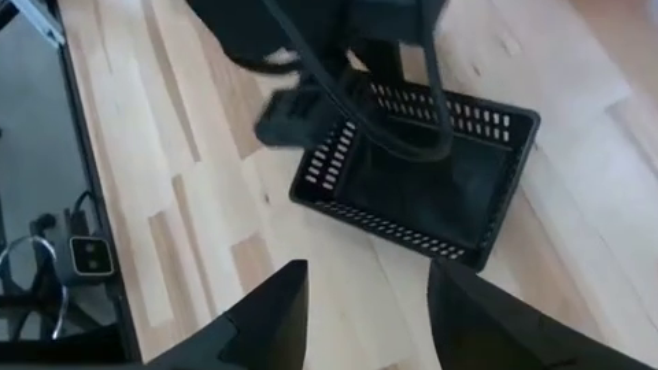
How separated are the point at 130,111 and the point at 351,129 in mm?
293

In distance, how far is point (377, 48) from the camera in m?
0.340

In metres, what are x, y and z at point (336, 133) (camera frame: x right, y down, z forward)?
(0.006, -0.042, 0.370)

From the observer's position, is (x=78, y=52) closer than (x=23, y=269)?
Yes

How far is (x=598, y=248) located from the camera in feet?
1.008

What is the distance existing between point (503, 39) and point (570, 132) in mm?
93

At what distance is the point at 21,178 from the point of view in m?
2.116

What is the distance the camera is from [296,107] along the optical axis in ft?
0.901

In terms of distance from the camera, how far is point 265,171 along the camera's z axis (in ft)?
1.419

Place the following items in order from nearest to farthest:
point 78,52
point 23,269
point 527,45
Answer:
point 527,45 → point 78,52 → point 23,269

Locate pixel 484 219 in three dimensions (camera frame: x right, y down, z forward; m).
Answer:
(0.118, 0.027, 0.339)

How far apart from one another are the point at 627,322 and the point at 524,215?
0.095 meters

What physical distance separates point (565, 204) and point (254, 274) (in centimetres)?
26.9

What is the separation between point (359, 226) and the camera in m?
0.338

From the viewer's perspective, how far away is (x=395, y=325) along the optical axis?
354 millimetres

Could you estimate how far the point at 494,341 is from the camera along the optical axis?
7.0 centimetres

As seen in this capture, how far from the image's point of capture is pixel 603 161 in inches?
12.44

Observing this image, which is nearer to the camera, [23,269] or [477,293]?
[477,293]

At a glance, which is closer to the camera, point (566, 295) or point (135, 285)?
point (566, 295)

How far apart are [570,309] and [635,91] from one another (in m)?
0.161

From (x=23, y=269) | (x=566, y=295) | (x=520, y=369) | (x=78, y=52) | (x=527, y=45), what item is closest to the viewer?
(x=520, y=369)

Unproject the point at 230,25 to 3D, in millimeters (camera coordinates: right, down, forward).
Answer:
(-43, -69, 197)

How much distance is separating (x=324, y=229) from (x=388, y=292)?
0.079 m
